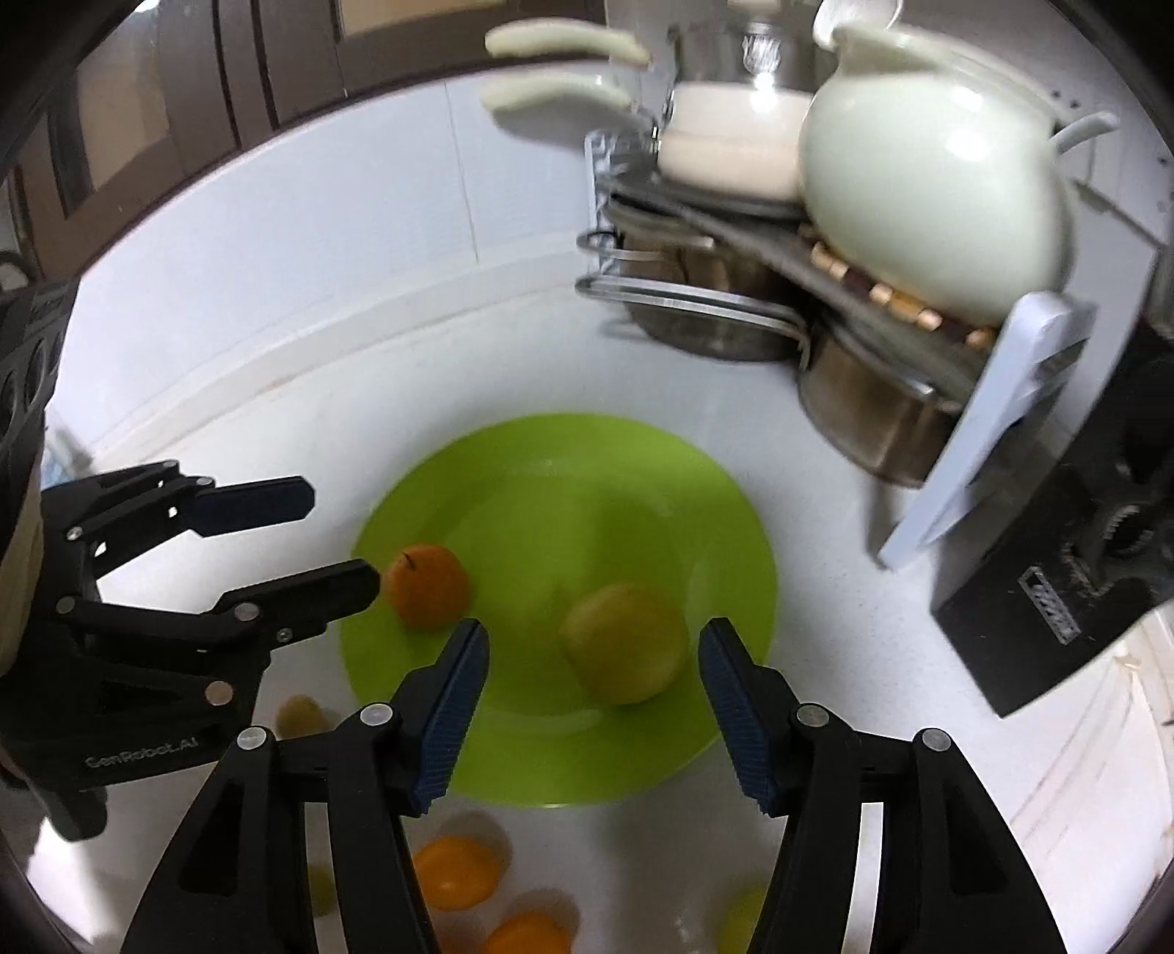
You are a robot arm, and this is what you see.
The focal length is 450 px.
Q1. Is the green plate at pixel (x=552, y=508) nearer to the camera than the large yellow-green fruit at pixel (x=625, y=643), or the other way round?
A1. large yellow-green fruit

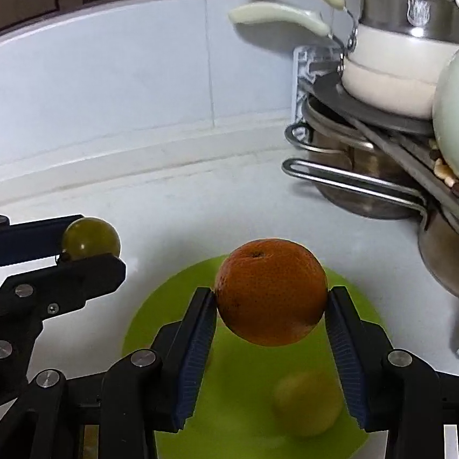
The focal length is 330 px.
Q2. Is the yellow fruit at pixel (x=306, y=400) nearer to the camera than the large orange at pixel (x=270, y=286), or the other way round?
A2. large orange

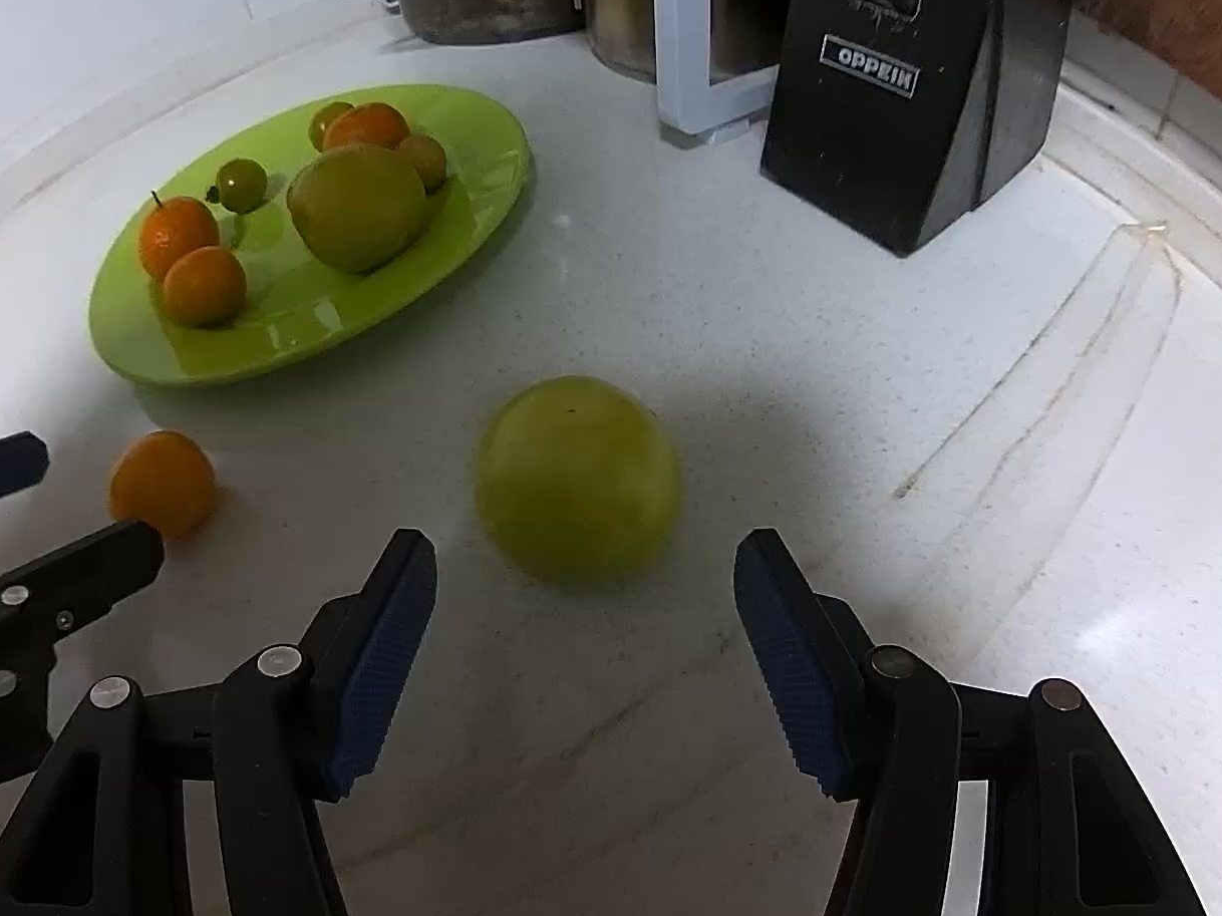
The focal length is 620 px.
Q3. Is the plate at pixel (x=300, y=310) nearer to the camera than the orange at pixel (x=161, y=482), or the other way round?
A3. orange

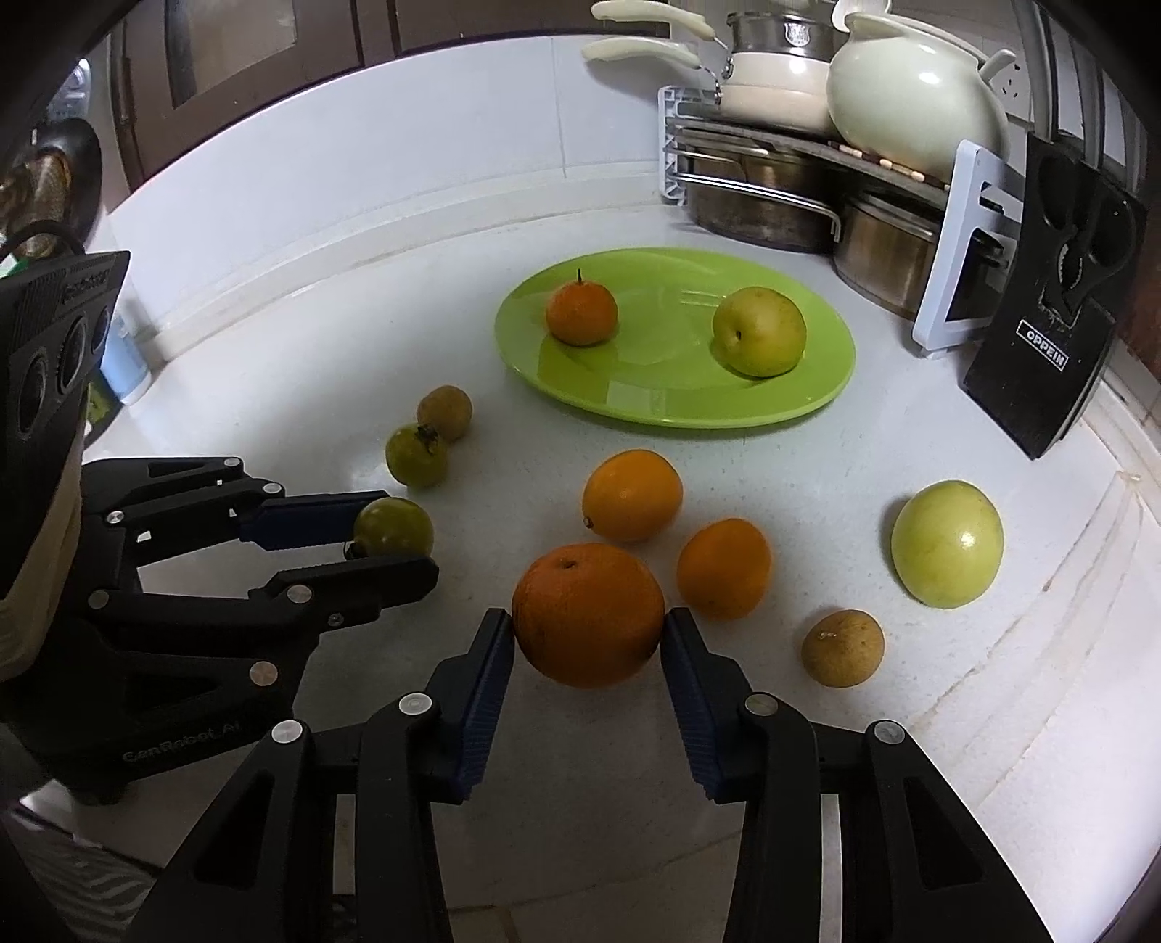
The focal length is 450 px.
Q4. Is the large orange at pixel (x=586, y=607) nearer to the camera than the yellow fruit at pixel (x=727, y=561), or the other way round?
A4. large orange

